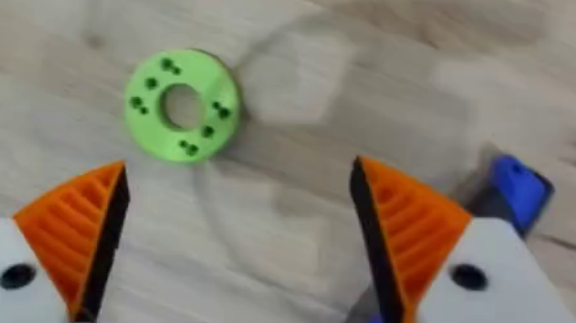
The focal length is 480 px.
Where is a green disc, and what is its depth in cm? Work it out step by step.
Location: (174, 67)
Opposite edges: (126, 105), (238, 105)
Span in the image = 238 - 126 = 112 px
Physical span ~ 8.8 cm
Distance from the camera = focal length * physical span / span in the image = 480 * 8.8 / 112 = 37.7 cm
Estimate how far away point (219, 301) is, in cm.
41.6
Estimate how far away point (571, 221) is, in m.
0.363
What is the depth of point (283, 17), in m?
0.360
